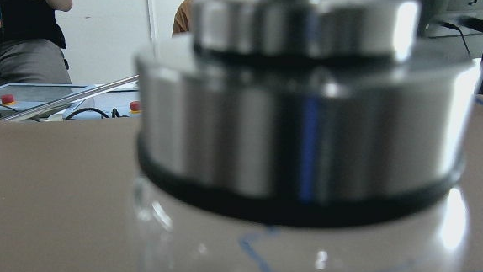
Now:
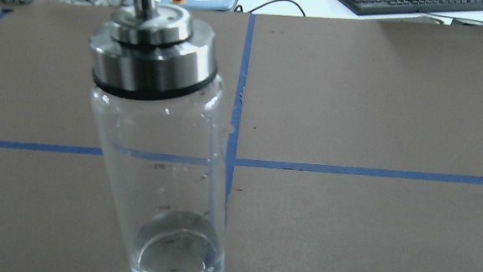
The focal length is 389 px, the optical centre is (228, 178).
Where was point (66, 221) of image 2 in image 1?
out of view
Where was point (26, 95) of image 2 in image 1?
out of view
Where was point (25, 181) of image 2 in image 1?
out of view
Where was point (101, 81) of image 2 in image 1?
moved
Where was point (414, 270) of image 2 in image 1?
out of view
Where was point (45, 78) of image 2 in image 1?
out of view
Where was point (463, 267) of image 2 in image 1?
out of view
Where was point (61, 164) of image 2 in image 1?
out of view
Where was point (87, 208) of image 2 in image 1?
out of view
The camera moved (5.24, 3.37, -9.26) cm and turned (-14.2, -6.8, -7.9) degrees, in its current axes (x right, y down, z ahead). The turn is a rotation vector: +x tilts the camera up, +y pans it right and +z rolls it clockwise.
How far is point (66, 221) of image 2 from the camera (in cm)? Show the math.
Same point in image 1: out of view, so can't triangulate
Estimated depth ~ 29.8 cm
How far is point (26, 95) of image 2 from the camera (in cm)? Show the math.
Same point in image 1: out of view, so can't triangulate
Estimated depth ~ 43.6 cm
